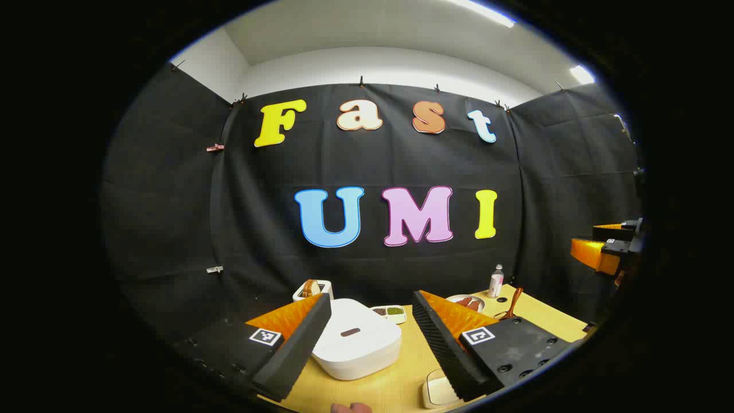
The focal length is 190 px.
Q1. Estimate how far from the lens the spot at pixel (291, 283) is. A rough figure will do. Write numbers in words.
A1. Eight hundred twenty-four millimetres.

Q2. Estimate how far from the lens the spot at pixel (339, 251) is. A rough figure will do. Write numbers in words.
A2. Eight hundred thirty-six millimetres.

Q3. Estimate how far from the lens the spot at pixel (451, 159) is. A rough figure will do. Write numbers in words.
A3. Eight hundred sixty-three millimetres.

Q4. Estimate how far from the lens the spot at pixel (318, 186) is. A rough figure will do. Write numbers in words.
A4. Eight hundred fifty-two millimetres.

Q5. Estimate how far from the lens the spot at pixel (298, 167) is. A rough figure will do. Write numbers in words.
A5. Eight hundred fifty-five millimetres.

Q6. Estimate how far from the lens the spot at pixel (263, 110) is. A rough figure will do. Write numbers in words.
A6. Eight hundred fifty-four millimetres.

